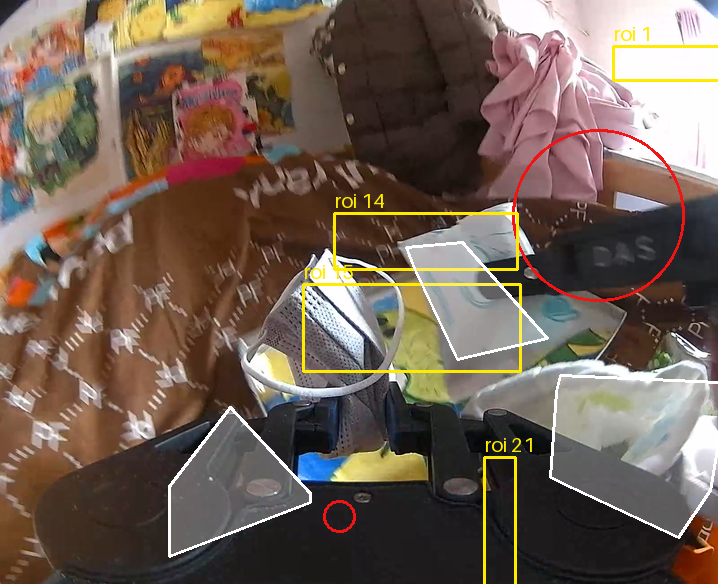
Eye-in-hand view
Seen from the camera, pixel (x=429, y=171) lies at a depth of 70.2 cm.
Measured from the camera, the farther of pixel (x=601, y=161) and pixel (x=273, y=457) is pixel (x=601, y=161).
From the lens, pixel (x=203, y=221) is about 46.6 cm away.
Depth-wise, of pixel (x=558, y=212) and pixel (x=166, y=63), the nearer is pixel (x=558, y=212).
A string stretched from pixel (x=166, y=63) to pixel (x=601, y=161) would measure 109.8 cm.
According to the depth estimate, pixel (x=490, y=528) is 4.8 cm from the camera.
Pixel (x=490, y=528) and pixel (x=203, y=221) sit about 52.9 cm from each other.
